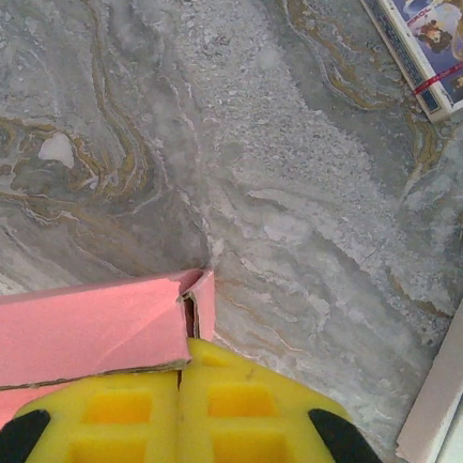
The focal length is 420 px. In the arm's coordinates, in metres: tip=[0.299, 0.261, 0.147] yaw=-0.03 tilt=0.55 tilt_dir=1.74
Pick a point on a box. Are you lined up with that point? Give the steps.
Box: pixel (440, 5)
Spot straight below the gripper: (206, 296)
Offset right in the image ≈ 0.118 m
Offset up in the image ≈ 0.140 m
Image right, in the arm's axes = (cos(yaw), sin(yaw)) = (cos(-0.03), sin(-0.03)) = (1.000, -0.030)
Image up, in the arm's axes = (-sin(yaw), cos(yaw)) = (0.030, 1.000)
Move = offset right · image right + offset up · image up = 0.118 · (1.000, -0.030) + 0.140 · (0.030, 1.000) = (0.122, 0.136) m
New position = tip + move = (0.299, 0.261) + (0.122, 0.136) = (0.421, 0.397) m
Distance to move = √(0.122² + 0.136²) = 0.183 m
Lined up (within 0.02 m)? 0.183 ≥ 0.02, so no
